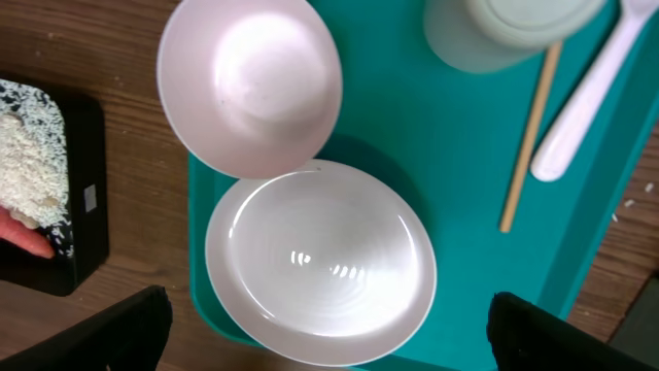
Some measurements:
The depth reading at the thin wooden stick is 8.0 in.
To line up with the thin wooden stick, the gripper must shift right.
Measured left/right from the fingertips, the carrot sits 11.6 in left.
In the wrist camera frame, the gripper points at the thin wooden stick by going up.
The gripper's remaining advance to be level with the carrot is 7.6 in.
